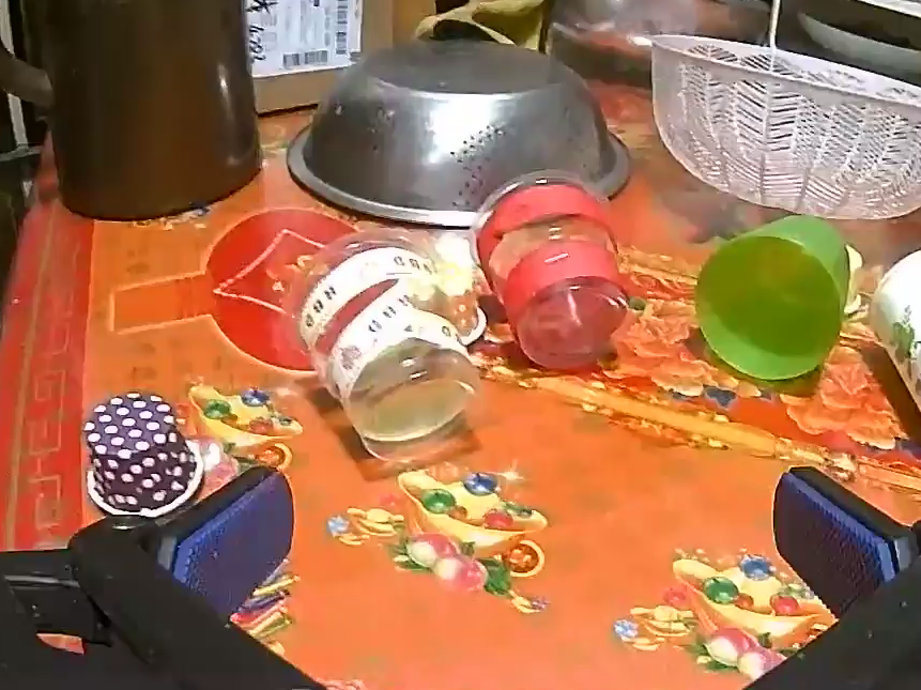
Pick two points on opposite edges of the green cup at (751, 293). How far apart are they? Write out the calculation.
True size ~ 7.2 cm
Edge pixels: (697, 285), (844, 308)
Size in the image = sqrt((844 - 697)**2 + (308 - 285)**2) = 149 px
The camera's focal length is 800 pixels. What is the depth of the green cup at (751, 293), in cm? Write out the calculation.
Depth = focal length * true size / size in the image = 800 * 7.2 / 149 = 38.7 cm
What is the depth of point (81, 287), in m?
0.412
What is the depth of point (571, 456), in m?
0.335
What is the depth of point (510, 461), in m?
0.329
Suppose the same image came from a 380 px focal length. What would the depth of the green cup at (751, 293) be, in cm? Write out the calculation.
Depth = focal length * true size / size in the image = 380 * 7.2 / 149 = 18.4 cm
